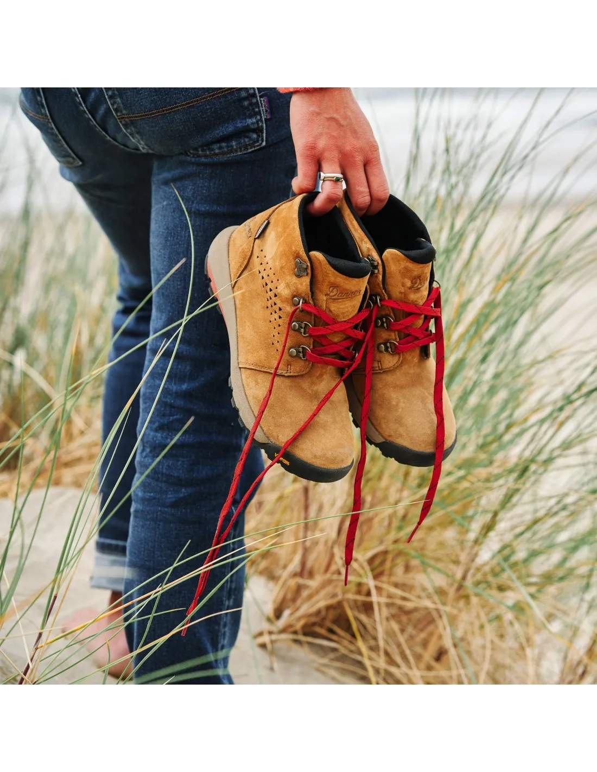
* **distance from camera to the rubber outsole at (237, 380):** 0.964 meters
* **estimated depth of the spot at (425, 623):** 1.415 meters
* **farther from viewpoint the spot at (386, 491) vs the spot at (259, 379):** the spot at (386, 491)
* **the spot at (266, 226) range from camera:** 0.971 meters
